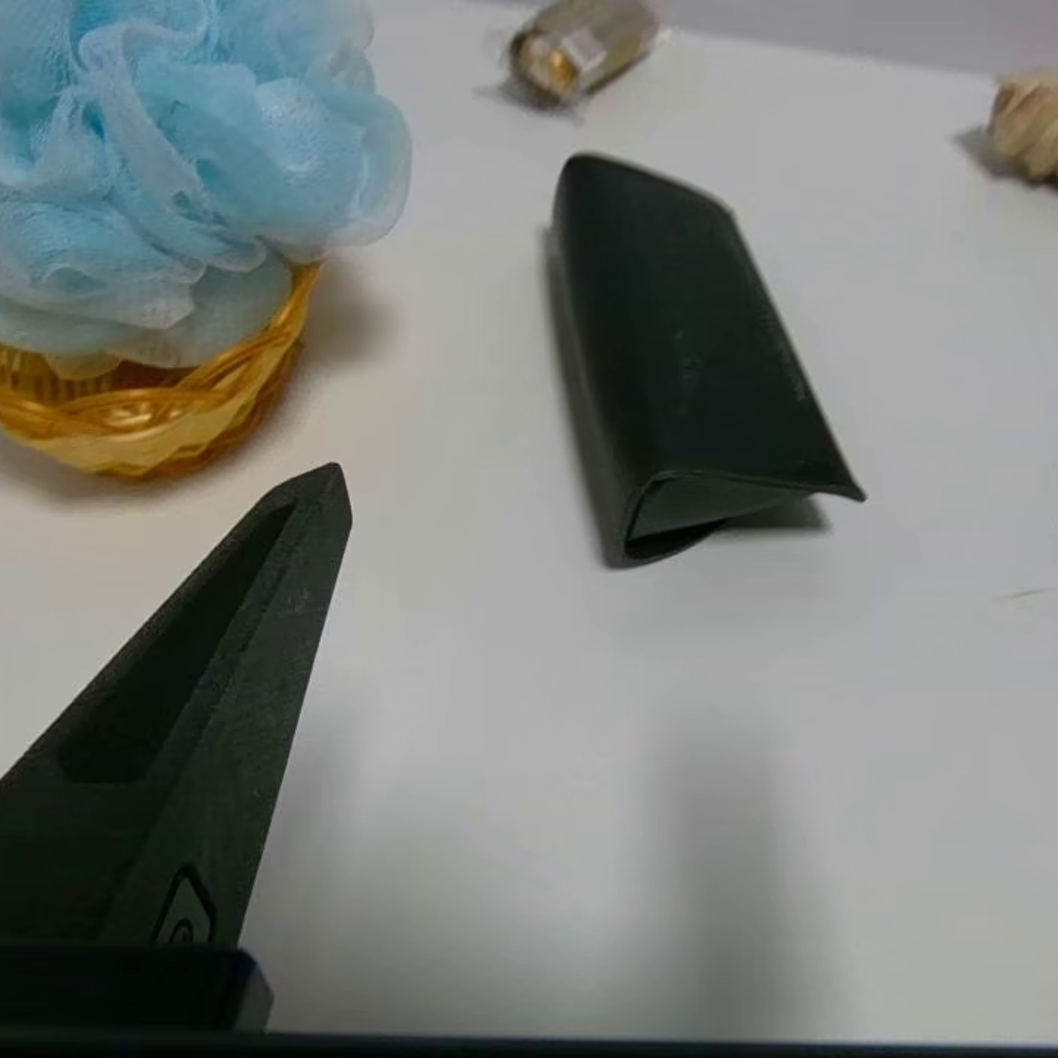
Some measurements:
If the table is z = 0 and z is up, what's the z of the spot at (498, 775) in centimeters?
0.0 cm

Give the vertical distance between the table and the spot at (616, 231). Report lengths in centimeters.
3.8 cm

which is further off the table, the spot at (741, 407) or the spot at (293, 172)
The spot at (293, 172)

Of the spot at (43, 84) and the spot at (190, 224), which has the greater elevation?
The spot at (43, 84)

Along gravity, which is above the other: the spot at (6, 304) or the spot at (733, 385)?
The spot at (6, 304)

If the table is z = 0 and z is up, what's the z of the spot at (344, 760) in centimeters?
0.0 cm

